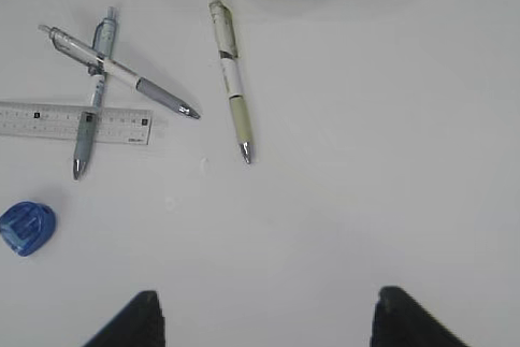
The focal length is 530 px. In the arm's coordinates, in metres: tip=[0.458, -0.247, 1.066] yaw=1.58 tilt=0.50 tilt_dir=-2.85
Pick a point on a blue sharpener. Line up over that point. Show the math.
Blue sharpener: at (27, 225)
Going straight down, the gripper lands at: (314, 245)
Error right in the image ≈ -0.229 m
Error up in the image ≈ 0.017 m
Image right, in the arm's axes = (cos(yaw), sin(yaw)) = (cos(1.58), sin(1.58)) = (-0.009, 1.000)
Image up, in the arm's axes = (-sin(yaw), cos(yaw)) = (-1.000, -0.009)
Move = error right × image right + error up × image up = -0.229 × (-0.009, 1.000) + 0.017 × (-1.000, -0.009) = (-0.015, -0.229) m
Goal = tip + move = (0.458, -0.247) + (-0.015, -0.229) = (0.443, -0.476) m
Length of the move = √((-0.015)² + (-0.229)²) = 0.229 m
Lined up before moving (within 0.02 m)? 0.229 ≥ 0.02, so no
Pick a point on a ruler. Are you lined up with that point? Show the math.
Ruler: at (17, 119)
Going straight down, the gripper lands at: (314, 245)
Error right in the image ≈ -0.253 m
Error up in the image ≈ 0.107 m
Image right, in the arm's axes = (cos(yaw), sin(yaw)) = (cos(1.58), sin(1.58)) = (-0.009, 1.000)
Image up, in the arm's axes = (-sin(yaw), cos(yaw)) = (-1.000, -0.009)
Move = error right × image right + error up × image up = -0.253 × (-0.009, 1.000) + 0.107 × (-1.000, -0.009) = (-0.105, -0.254) m
Goal = tip + move = (0.458, -0.247) + (-0.105, -0.254) = (0.353, -0.501) m
Length of the move = √((-0.105)² + (-0.254)²) = 0.275 m
Lined up (within 0.02 m)? 0.275 ≥ 0.02, so no
